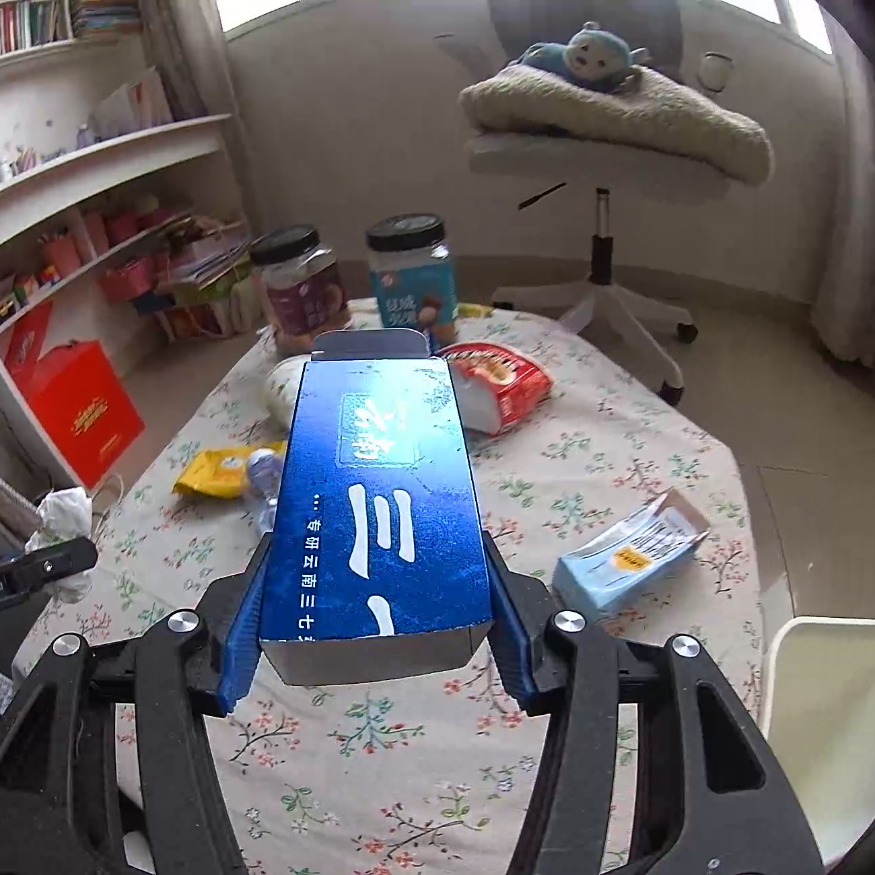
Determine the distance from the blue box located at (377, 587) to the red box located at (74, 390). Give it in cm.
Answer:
102
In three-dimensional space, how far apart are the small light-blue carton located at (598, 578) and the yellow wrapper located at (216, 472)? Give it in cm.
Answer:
35
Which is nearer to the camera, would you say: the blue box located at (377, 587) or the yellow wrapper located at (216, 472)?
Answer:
blue box
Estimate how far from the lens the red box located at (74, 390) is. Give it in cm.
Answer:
79
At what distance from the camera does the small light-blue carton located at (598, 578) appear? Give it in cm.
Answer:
23
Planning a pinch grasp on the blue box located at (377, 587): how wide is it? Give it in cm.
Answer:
5
